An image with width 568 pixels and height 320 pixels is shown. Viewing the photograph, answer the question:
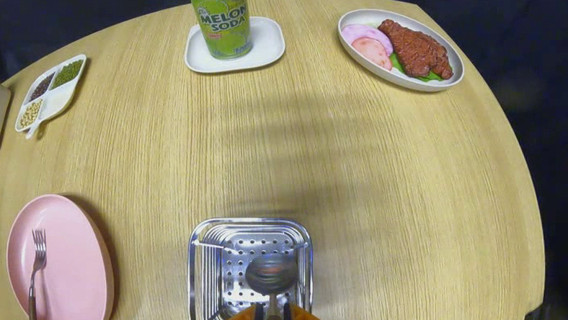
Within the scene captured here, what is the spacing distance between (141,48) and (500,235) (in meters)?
0.61

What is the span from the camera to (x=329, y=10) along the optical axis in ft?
1.32

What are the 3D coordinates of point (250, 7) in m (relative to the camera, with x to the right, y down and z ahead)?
(-0.056, -0.318, 0.405)

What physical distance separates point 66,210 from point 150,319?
178 millimetres

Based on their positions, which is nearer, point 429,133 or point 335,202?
point 335,202

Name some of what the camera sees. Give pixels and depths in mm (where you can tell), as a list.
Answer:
- pink plate [71,273]: 212 mm
- square wire cutlery holder [235,268]

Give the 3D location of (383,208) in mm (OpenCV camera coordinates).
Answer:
(100, 53, 251)

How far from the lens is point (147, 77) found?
33.6 cm

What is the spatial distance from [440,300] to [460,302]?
3.2cm

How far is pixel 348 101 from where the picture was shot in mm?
307

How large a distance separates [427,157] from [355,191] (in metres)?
0.10

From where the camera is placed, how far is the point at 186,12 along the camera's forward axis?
0.42 metres

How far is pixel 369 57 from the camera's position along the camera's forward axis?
319 millimetres

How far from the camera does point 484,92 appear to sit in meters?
0.33

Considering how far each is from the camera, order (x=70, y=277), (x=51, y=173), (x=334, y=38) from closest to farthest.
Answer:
(x=70, y=277), (x=51, y=173), (x=334, y=38)

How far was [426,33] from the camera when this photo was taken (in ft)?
1.17

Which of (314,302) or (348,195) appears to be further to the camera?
(348,195)

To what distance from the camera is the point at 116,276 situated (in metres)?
0.22
